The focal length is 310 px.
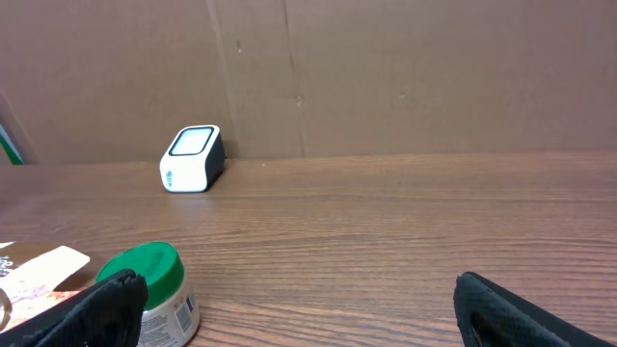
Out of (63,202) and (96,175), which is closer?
(63,202)

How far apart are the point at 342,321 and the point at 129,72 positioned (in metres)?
0.659

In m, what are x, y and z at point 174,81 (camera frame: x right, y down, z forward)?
(-0.272, -0.188, 0.648)

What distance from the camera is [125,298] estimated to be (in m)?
0.086

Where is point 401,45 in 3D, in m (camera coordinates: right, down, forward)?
(0.160, -0.211, 0.522)

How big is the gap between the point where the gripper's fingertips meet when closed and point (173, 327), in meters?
0.229

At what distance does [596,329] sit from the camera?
9.96 inches

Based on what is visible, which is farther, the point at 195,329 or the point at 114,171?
the point at 114,171

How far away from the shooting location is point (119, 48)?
64.5cm

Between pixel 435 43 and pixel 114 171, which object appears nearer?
pixel 435 43

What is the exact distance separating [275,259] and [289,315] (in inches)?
3.32

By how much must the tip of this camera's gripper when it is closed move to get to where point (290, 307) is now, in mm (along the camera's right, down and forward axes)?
(-15, 100, 215)

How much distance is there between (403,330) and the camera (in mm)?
273

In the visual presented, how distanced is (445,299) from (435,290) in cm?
1.3

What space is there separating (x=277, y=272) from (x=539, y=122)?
1.655ft

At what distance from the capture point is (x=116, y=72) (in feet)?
2.208

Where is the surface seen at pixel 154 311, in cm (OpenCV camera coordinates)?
(-12.3, 11.4, 25.3)

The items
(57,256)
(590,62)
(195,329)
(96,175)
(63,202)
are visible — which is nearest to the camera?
(195,329)

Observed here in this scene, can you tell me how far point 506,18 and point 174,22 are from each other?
0.572 m

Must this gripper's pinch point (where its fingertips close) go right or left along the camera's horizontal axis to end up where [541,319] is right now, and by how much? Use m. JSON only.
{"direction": "right", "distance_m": 0.049}

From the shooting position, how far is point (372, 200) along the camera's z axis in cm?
46.8

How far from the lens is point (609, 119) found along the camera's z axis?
504 mm

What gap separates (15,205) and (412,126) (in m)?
0.781

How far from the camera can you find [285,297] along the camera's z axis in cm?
32.2

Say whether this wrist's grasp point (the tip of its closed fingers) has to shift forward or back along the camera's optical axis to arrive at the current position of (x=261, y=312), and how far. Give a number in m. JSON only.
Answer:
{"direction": "forward", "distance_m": 0.213}

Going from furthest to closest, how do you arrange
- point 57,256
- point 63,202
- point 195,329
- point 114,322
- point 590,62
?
1. point 63,202
2. point 590,62
3. point 57,256
4. point 195,329
5. point 114,322

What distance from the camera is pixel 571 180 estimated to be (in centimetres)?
45.1
